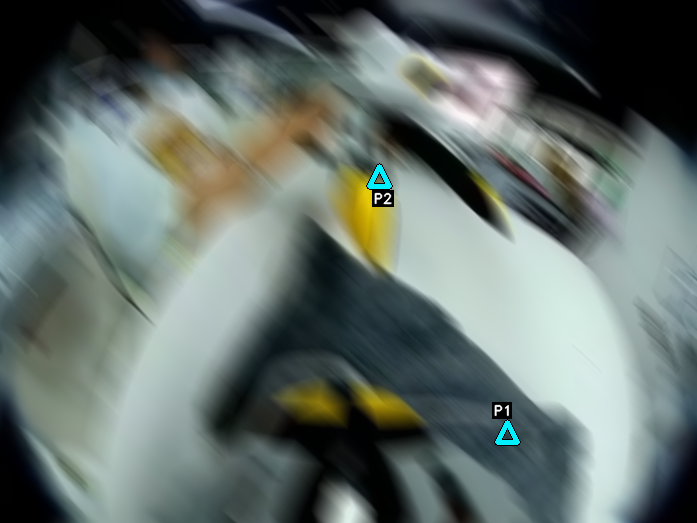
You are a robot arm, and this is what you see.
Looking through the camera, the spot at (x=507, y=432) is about 108 millimetres away.
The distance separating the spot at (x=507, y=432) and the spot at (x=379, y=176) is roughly 197 millimetres.
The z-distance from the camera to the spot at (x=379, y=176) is 123 millimetres.
